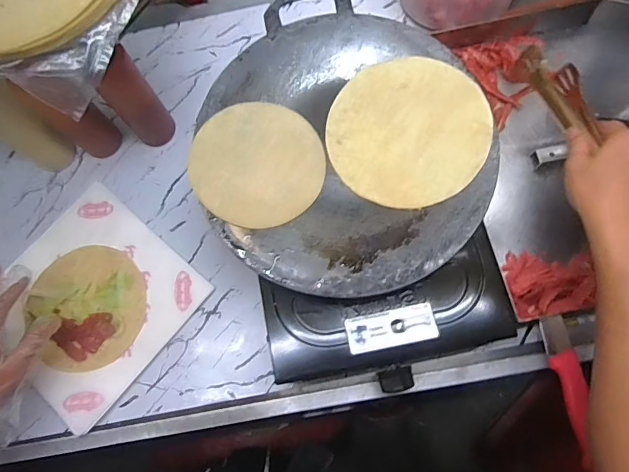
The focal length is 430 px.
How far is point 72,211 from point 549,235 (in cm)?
66.3

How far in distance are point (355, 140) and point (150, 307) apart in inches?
13.87

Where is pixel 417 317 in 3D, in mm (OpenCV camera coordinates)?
(114, 90, 483)

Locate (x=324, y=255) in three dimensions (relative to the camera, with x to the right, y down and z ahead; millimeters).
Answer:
(10, 21, 467)

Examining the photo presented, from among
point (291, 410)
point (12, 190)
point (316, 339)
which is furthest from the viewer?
point (12, 190)

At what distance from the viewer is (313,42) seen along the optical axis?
0.53 m

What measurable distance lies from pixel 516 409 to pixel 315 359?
2.878 ft

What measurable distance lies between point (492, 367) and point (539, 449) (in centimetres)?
50.6

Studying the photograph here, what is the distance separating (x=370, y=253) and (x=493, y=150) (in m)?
0.18

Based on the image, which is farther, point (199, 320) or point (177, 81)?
point (177, 81)

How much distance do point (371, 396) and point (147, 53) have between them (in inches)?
25.24

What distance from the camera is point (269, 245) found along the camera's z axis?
1.537ft

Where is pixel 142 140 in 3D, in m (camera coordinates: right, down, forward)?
(-0.264, -0.146, 0.648)

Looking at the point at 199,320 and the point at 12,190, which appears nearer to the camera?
the point at 199,320

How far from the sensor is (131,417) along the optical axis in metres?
0.54

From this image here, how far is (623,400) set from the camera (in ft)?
1.17

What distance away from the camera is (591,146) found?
18.03 inches

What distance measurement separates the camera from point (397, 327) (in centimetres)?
48.0

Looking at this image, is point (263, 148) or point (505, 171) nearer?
point (263, 148)

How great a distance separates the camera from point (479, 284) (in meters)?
0.49

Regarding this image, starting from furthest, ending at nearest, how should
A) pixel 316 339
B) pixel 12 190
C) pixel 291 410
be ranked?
pixel 12 190 → pixel 291 410 → pixel 316 339

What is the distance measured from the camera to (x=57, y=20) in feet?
1.24

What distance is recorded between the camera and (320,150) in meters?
0.50
